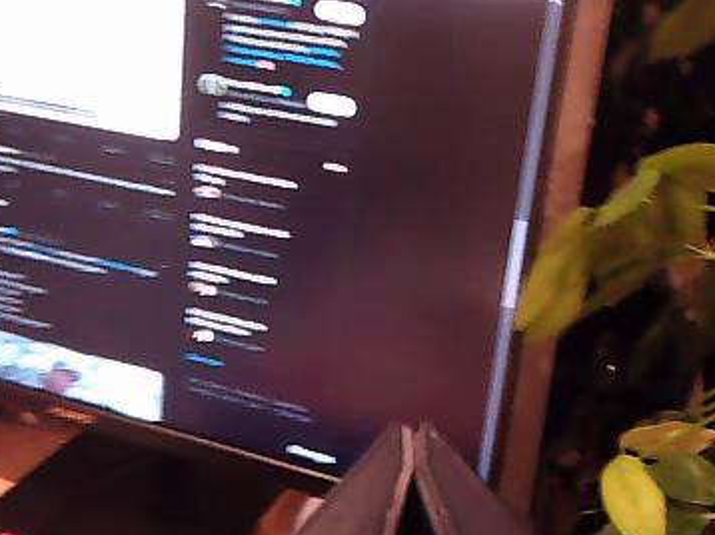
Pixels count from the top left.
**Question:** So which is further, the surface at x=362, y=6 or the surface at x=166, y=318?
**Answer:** surface at x=166, y=318

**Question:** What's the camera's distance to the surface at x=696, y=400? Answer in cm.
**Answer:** 50.7

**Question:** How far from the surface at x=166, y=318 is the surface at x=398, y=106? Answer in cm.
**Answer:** 19.9

